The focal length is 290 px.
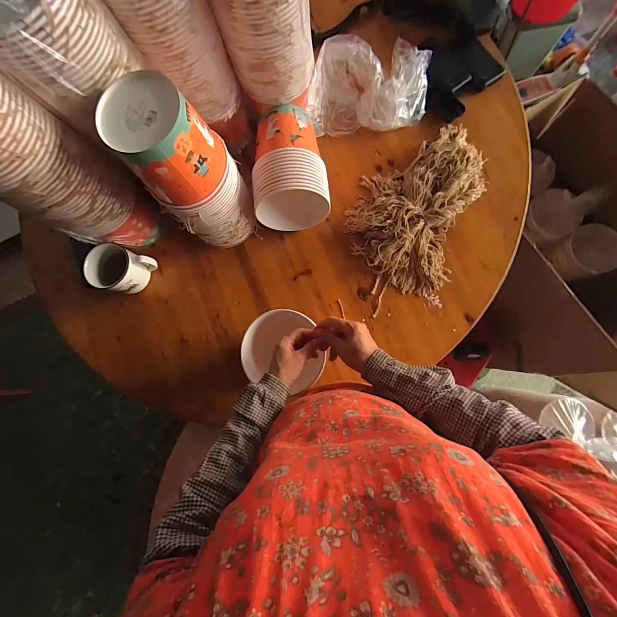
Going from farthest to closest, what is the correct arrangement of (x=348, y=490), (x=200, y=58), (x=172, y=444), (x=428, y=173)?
1. (x=172, y=444)
2. (x=428, y=173)
3. (x=200, y=58)
4. (x=348, y=490)

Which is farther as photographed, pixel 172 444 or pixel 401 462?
pixel 172 444

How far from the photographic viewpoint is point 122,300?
2.469 ft

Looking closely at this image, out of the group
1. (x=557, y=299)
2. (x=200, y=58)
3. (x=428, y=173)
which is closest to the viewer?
(x=200, y=58)

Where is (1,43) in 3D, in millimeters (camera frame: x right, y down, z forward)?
(-361, -311, 345)

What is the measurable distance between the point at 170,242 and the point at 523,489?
2.637 feet

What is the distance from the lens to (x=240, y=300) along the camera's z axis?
72.1 centimetres

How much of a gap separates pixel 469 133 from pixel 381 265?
41.6cm

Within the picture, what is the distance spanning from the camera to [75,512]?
1474 mm

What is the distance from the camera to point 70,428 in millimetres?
1583

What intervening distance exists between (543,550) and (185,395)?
0.68 metres

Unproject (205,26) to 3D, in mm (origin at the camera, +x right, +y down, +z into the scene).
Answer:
(-168, -460, 479)

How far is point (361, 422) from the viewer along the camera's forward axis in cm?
34.7

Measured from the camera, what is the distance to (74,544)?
1.46 meters

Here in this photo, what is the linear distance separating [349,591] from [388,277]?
1.929 feet

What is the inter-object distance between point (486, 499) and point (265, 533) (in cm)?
16.6

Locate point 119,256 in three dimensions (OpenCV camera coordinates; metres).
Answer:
(-0.461, -0.127, 0.718)

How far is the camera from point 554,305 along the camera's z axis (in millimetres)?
785

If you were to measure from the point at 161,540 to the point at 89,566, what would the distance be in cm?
178.1

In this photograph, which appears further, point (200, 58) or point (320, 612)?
point (200, 58)

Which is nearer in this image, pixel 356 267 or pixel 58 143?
pixel 58 143

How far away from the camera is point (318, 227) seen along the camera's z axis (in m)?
0.73

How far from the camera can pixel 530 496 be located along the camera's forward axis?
242 mm
